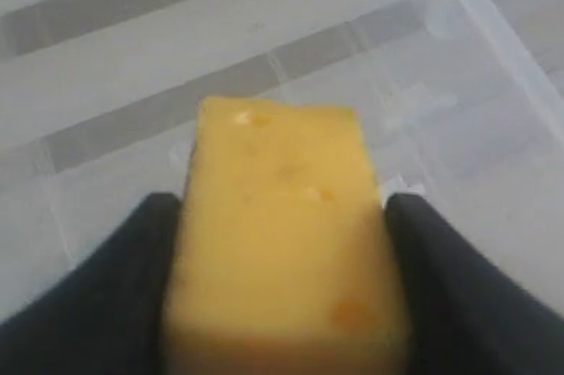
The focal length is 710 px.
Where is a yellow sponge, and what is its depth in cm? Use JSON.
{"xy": [284, 304], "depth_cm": 9.4}
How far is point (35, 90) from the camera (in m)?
0.19
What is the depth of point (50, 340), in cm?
7.2
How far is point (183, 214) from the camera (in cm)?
10.8
